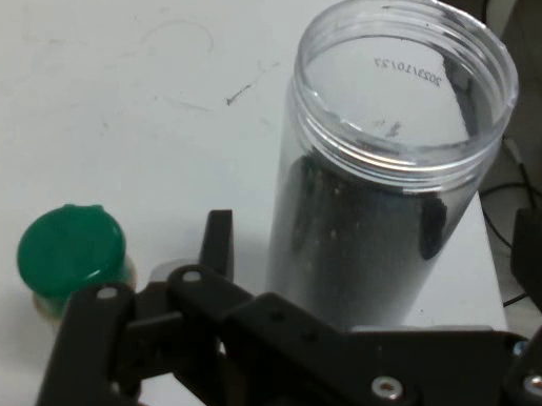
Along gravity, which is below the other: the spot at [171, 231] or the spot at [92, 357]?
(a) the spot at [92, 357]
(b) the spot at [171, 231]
b
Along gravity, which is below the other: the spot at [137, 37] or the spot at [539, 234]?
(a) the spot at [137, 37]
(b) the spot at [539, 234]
a
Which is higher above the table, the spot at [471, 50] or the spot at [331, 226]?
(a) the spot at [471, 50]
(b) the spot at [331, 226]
a
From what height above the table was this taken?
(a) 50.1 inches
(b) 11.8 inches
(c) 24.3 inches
b
